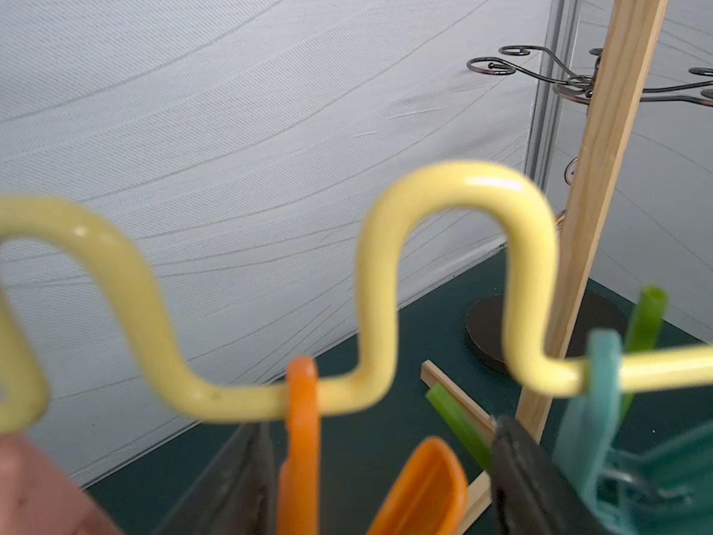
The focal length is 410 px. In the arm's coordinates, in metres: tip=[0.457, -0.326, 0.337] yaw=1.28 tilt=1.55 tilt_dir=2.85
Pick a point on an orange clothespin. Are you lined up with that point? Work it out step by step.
Orange clothespin: at (302, 441)
Where the gripper would land if lowered straight down: (384, 438)
Offset right in the image ~ -0.016 m
Offset up in the image ~ -0.010 m
Image right, in the arm's axes = (cos(yaw), sin(yaw)) = (cos(1.28), sin(1.28)) = (0.287, 0.958)
Image up, in the arm's axes = (-sin(yaw), cos(yaw)) = (-0.958, 0.287)
Move = offset right * image right + offset up * image up = -0.016 * (0.287, 0.958) + (-0.010) * (-0.958, 0.287) = (0.005, -0.018) m
Target = tip + move = (0.457, -0.326) + (0.005, -0.018) = (0.462, -0.344) m
Length of the move = sqrt(0.005**2 + (-0.018)**2) = 0.019 m
Lined up (within 0.02 m)? 0.019 < 0.02, so yes
